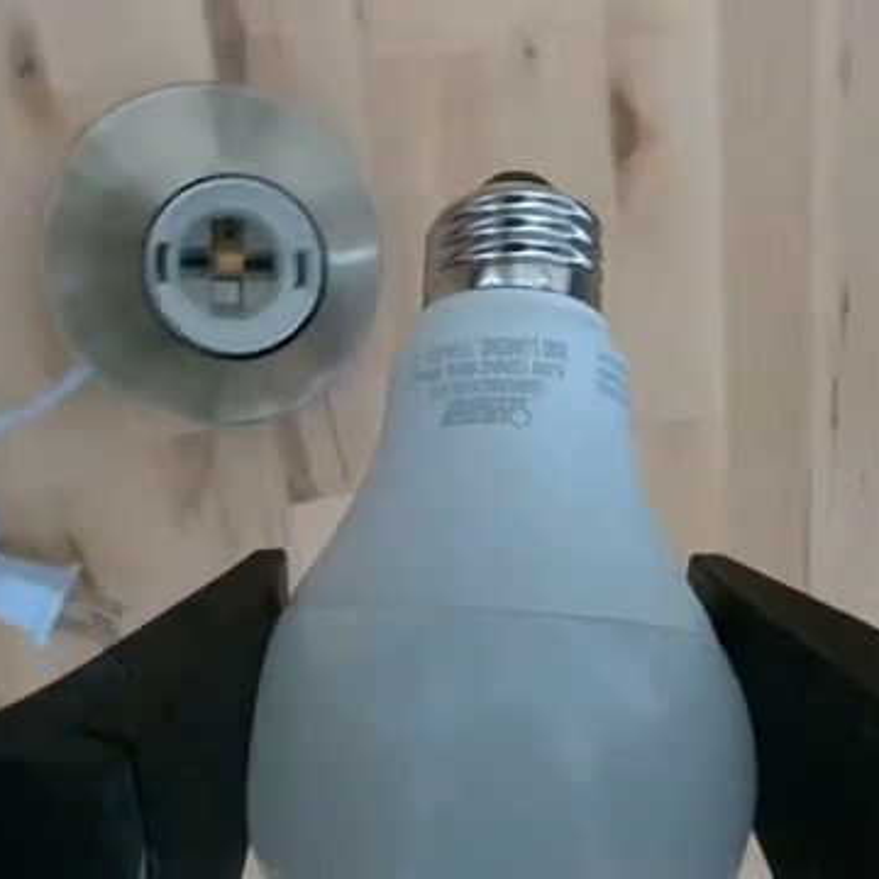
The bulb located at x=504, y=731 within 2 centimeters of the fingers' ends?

No

